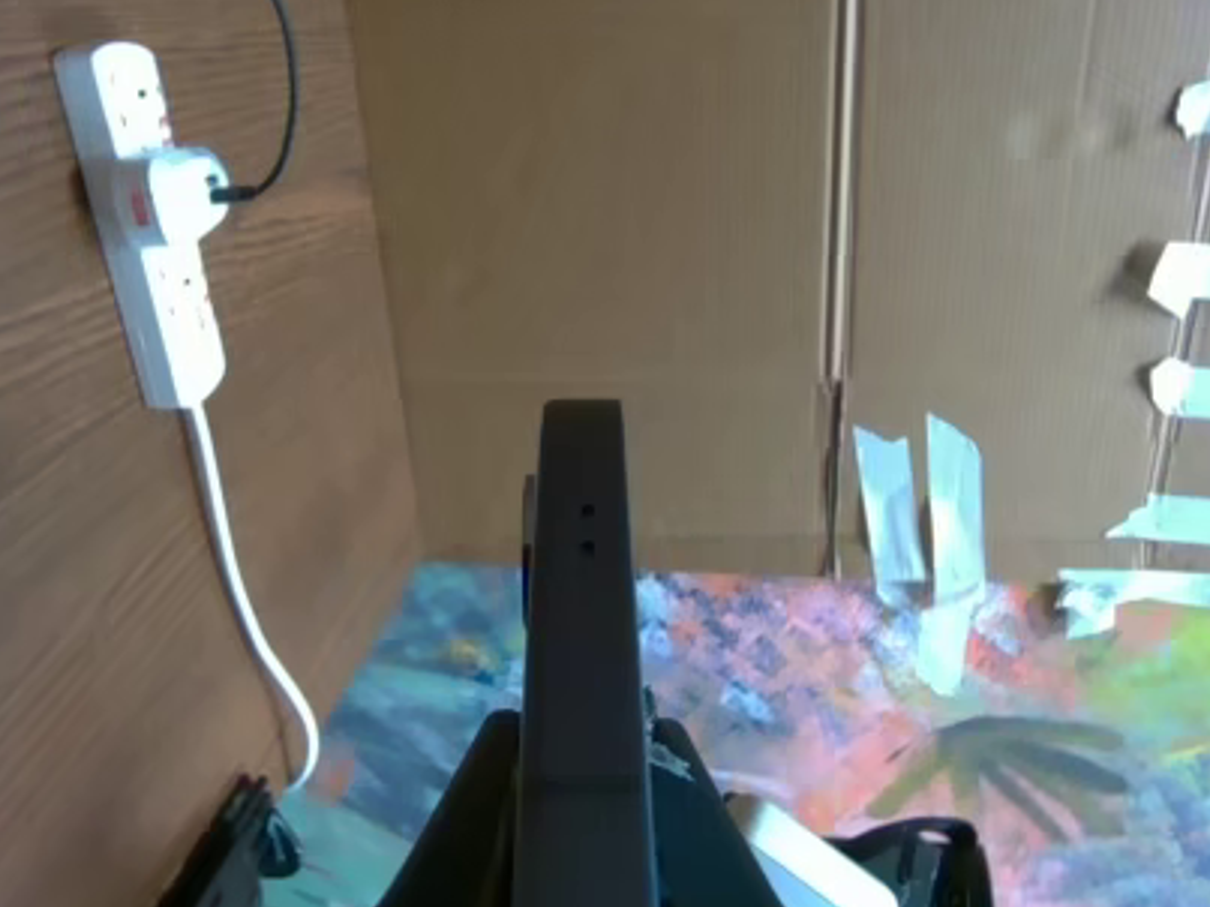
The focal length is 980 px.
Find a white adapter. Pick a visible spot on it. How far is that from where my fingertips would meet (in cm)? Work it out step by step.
Where the fingertips would meet: pixel (587, 758), depth ~ 9.5 cm
White adapter: pixel (151, 181), depth ~ 51.3 cm
Forward = object depth - fingertip depth = 51.3 - 9.5 = 41.8 cm
Right of the fingertips ~ -23.4 cm
Down from the fingertips ~ -15.6 cm
Distance = sqrt(forward**2 + right**2 + down**2) = sqrt(41.8**2 + (-23.4)**2 + (-15.6)**2) = 50.4 cm
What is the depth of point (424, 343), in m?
0.992
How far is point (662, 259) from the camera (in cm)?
92.5
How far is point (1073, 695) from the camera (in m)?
1.052
